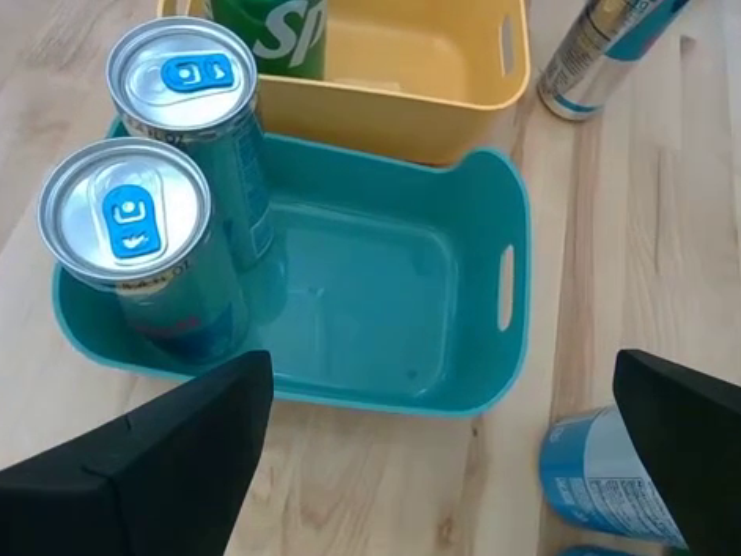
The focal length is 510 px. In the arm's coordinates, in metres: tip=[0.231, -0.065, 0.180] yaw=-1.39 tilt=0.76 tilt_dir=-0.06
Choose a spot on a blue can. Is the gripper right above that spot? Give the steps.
Blue can: at (600, 492)
Where the gripper would land: (347, 446)
Error right in the picture ≈ 0.113 m
Error up in the picture ≈ -0.024 m
Picture right, in the arm's axes = (cos(yaw), sin(yaw)) = (cos(-1.39), sin(-1.39)) = (0.180, -0.984)
Picture up, in the arm's axes = (-sin(yaw), cos(yaw)) = (0.984, 0.180)
Move = error right × picture right + error up × picture up = 0.113 × (0.180, -0.984) + (-0.024) × (0.984, 0.180) = (-0.003, -0.116) m
Target = tip + move = (0.231, -0.065) + (-0.003, -0.116) = (0.228, -0.181) m
Distance to move = √((-0.003)² + (-0.116)²) = 0.116 m
Lined up (within 0.02 m)? 0.116 ≥ 0.02, so no
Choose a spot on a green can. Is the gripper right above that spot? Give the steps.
Green can: at (279, 24)
Where the gripper would land: (347, 446)
Error right in the picture ≈ -0.054 m
Error up in the picture ≈ 0.194 m
Picture right, in the arm's axes = (cos(yaw), sin(yaw)) = (cos(-1.39), sin(-1.39)) = (0.180, -0.984)
Picture up, in the arm's axes = (-sin(yaw), cos(yaw)) = (0.984, 0.180)
Move = error right × picture right + error up × picture up = -0.054 × (0.180, -0.984) + 0.194 × (0.984, 0.180) = (0.181, 0.088) m
Target = tip + move = (0.231, -0.065) + (0.181, 0.088) = (0.412, 0.023) m
Distance to move = √(0.181² + 0.088²) = 0.201 m
Lined up (within 0.02 m)? 0.201 ≥ 0.02, so no
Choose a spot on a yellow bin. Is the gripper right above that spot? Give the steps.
Yellow bin: at (425, 74)
Where the gripper would land: (347, 446)
Error right in the picture ≈ 0.047 m
Error up in the picture ≈ 0.271 m
Picture right, in the arm's axes = (cos(yaw), sin(yaw)) = (cos(-1.39), sin(-1.39)) = (0.180, -0.984)
Picture up, in the arm's axes = (-sin(yaw), cos(yaw)) = (0.984, 0.180)
Move = error right × picture right + error up × picture up = 0.047 × (0.180, -0.984) + 0.271 × (0.984, 0.180) = (0.275, 0.003) m
Target = tip + move = (0.231, -0.065) + (0.275, 0.003) = (0.506, -0.062) m
Distance to move = √(0.275² + 0.003²) = 0.275 m
Lined up (within 0.02 m)? 0.275 ≥ 0.02, so no
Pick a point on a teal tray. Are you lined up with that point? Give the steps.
Teal tray: at (379, 281)
Where the gripper would land: (347, 446)
Error right in the picture ≈ 0.016 m
Error up in the picture ≈ 0.100 m
Picture right, in the arm's axes = (cos(yaw), sin(yaw)) = (cos(-1.39), sin(-1.39)) = (0.180, -0.984)
Picture up, in the arm's axes = (-sin(yaw), cos(yaw)) = (0.984, 0.180)
Move = error right × picture right + error up × picture up = 0.016 × (0.180, -0.984) + 0.100 × (0.984, 0.180) = (0.101, 0.002) m
Target = tip + move = (0.231, -0.065) + (0.101, 0.002) = (0.332, -0.063) m
Distance to move = √(0.101² + 0.002²) = 0.101 m
Lined up (within 0.02 m)? 0.101 ≥ 0.02, so no
